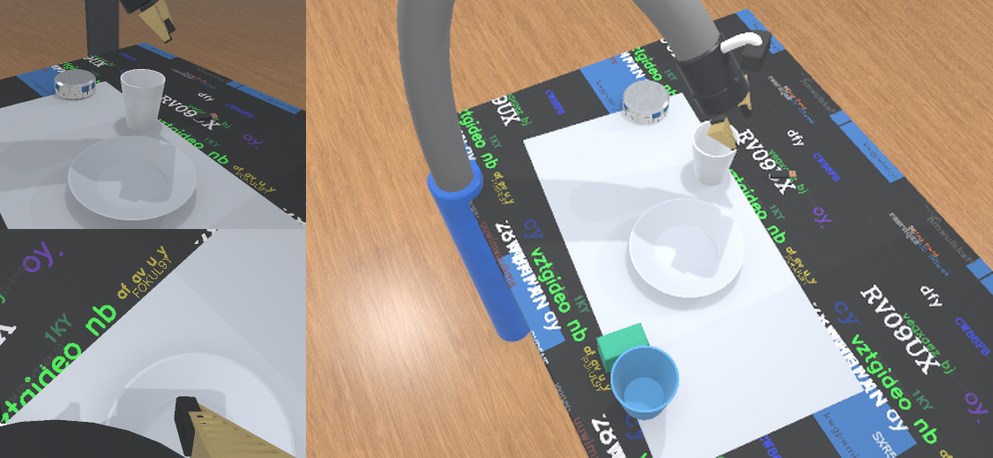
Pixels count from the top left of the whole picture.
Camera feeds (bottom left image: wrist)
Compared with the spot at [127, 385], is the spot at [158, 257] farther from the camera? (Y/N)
Y
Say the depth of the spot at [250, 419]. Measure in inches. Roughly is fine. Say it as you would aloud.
thirteen inches
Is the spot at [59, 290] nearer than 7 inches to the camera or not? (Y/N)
N
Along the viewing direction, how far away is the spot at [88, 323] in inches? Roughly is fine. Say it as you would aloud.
thirteen inches
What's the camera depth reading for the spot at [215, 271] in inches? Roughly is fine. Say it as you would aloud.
fifteen inches
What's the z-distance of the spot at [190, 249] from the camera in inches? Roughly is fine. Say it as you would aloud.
fifteen inches
